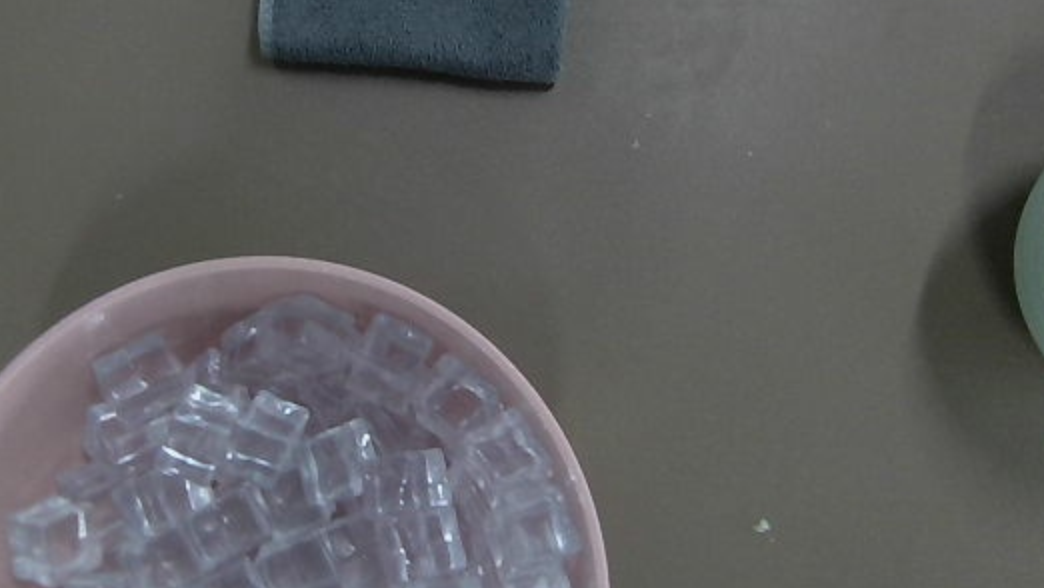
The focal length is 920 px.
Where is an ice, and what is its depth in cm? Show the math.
Pixel: (53, 545)
Edges: (31, 506), (67, 578)
Apparent span = √((67 - 31)² + (578 - 506)²) = 80 px
Physical span ≈ 2.6 cm
Depth = focal length × physical span / apparent span = 920 × 2.6 / 80 = 29.9 cm
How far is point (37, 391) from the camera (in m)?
0.279
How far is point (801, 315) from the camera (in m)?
0.370
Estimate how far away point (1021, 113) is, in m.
0.380
